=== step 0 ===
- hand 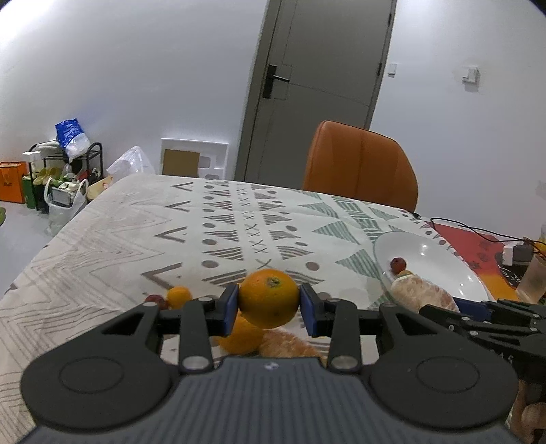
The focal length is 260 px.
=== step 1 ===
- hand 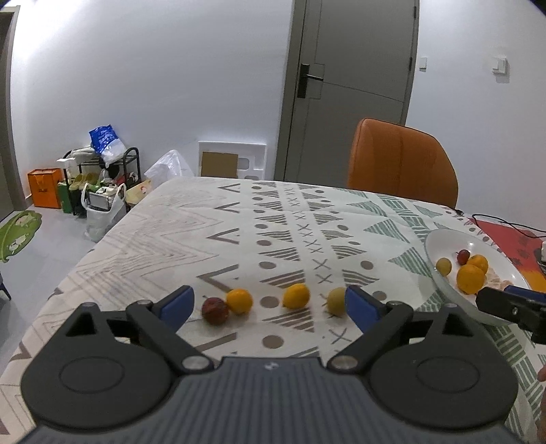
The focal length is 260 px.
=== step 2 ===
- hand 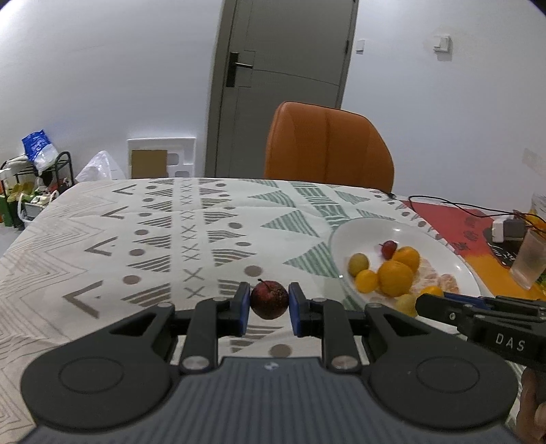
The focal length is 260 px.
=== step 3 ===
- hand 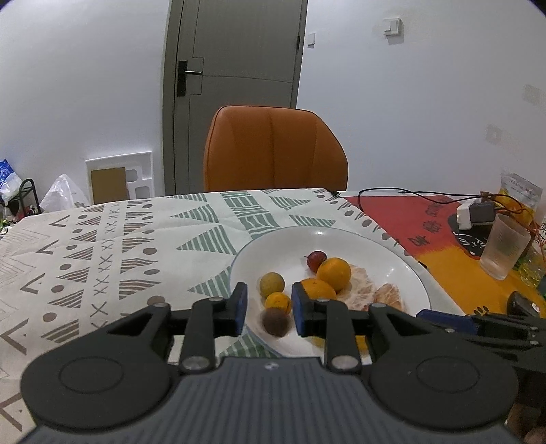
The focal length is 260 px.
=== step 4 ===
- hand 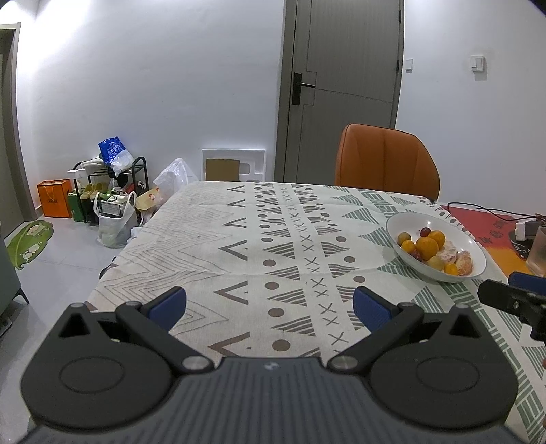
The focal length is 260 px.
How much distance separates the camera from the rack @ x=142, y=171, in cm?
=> 175.4
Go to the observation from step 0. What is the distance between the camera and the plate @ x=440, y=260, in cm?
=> 35.5
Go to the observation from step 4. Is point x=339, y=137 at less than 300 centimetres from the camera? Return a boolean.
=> true
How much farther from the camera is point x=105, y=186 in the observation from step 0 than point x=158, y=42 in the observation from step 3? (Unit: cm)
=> 29.6
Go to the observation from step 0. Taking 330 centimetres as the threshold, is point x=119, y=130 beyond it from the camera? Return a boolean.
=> false
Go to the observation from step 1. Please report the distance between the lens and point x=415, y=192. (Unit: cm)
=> 79.3
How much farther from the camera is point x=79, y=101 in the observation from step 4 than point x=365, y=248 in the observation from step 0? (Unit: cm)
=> 106.3
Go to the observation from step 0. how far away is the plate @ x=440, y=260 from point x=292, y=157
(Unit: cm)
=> 146.8
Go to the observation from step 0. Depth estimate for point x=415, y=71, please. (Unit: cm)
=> 112.1
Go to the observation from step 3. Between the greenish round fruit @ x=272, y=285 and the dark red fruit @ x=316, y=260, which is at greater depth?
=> dark red fruit
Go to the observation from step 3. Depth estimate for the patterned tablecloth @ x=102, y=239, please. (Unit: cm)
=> 30.8
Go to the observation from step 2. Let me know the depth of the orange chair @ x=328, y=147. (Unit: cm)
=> 77.9
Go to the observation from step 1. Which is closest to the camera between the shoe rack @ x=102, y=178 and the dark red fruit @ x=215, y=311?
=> dark red fruit
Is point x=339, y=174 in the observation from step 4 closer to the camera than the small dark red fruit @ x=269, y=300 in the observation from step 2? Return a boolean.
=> false
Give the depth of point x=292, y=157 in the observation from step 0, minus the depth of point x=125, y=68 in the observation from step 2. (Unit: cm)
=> 57.1
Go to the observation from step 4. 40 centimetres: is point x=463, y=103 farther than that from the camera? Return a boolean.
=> true
